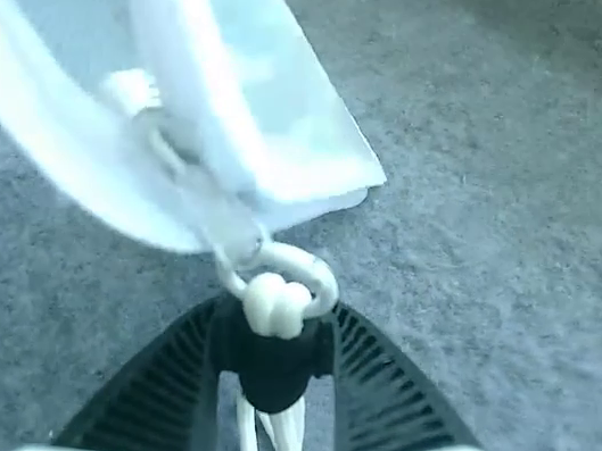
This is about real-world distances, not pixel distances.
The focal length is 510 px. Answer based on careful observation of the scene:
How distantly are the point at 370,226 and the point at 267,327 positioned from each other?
0.14m

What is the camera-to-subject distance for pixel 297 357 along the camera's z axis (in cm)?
11.6

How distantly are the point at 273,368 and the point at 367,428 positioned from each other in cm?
3.6

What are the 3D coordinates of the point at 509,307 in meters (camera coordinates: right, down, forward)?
(0.091, 0.036, 0.226)

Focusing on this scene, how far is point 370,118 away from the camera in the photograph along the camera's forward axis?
0.28m

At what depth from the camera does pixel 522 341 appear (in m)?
0.22

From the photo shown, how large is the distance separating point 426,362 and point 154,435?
0.15 meters

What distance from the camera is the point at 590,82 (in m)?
0.32

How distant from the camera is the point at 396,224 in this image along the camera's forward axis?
0.803ft

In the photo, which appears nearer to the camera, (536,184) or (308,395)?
(308,395)

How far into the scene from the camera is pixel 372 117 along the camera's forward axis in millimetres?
282

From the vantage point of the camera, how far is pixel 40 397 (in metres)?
0.19

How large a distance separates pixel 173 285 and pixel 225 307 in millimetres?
104

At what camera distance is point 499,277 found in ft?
0.77

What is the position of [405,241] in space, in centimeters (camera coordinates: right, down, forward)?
(4.9, 0.7, 24.0)

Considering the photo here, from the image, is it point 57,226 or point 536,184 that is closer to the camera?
point 57,226

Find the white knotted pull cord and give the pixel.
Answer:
(270,301)

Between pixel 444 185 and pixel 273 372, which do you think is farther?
pixel 444 185
